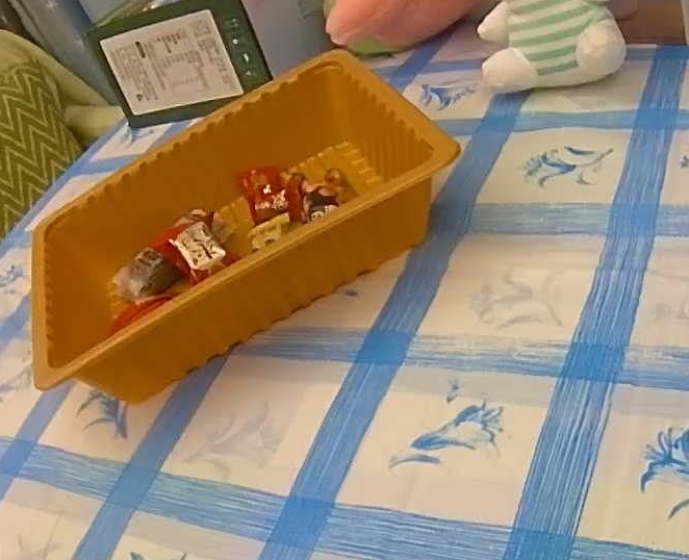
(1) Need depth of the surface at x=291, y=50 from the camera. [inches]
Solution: 29 inches.
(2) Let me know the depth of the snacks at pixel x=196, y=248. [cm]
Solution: 51 centimeters.
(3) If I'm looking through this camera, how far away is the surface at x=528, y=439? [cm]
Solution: 34 centimeters.
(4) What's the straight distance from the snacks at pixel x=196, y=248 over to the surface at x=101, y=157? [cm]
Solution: 35 centimeters.
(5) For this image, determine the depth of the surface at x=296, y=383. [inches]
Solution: 17 inches.
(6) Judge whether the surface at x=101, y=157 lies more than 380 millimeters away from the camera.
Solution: Yes.
